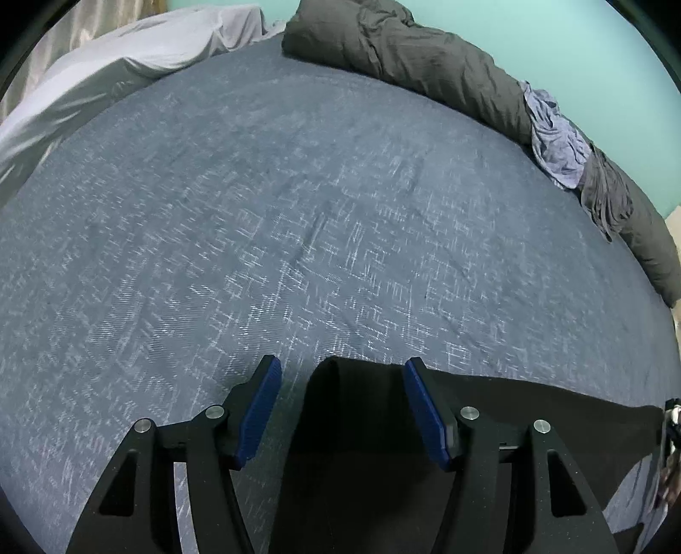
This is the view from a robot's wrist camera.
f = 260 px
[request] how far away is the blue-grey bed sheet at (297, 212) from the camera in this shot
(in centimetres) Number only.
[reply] 21.9
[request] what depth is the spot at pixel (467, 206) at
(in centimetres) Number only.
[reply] 28.2
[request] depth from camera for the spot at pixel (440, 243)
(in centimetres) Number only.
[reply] 24.0
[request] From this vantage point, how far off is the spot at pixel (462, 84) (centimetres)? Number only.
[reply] 39.2
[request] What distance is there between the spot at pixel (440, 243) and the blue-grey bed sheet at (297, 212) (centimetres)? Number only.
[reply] 13.8
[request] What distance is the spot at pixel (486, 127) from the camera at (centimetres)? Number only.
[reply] 45.9
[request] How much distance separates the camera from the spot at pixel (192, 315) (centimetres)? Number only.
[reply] 15.6
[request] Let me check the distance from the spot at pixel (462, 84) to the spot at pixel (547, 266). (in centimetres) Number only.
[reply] 43.3
